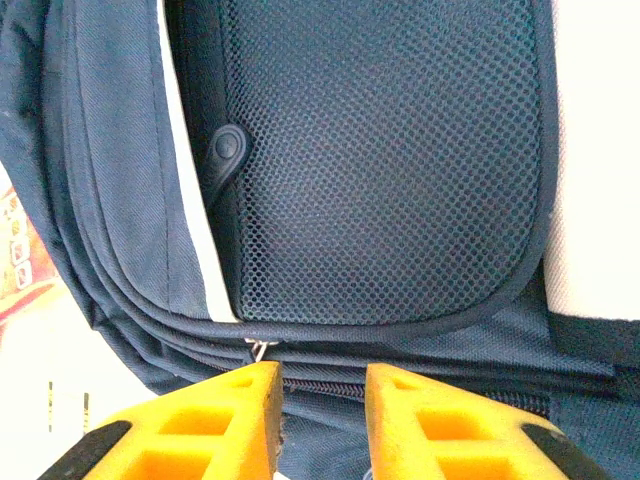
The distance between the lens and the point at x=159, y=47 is 124mm.
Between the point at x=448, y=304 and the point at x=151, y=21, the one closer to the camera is the point at x=448, y=304.
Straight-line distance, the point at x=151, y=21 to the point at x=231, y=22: 28mm.
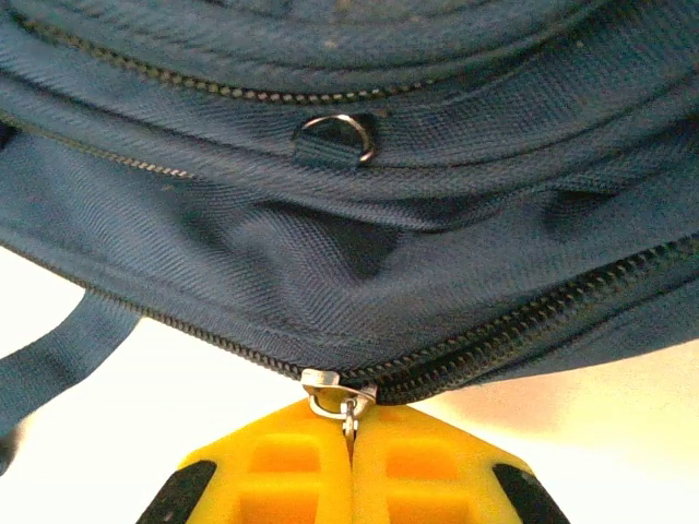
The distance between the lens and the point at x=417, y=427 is 75mm.
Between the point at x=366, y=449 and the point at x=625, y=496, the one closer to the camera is the point at x=366, y=449.
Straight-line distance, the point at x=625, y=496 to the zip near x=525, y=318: 76mm.
